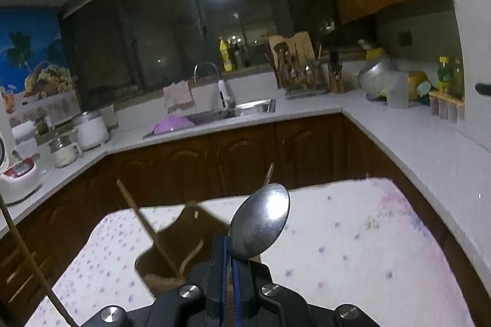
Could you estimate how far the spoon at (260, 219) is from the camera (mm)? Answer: 103 mm
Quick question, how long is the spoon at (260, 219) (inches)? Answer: 1.5 in
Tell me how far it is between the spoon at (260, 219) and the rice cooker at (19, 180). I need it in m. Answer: 1.347 m
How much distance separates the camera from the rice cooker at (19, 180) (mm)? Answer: 951 mm
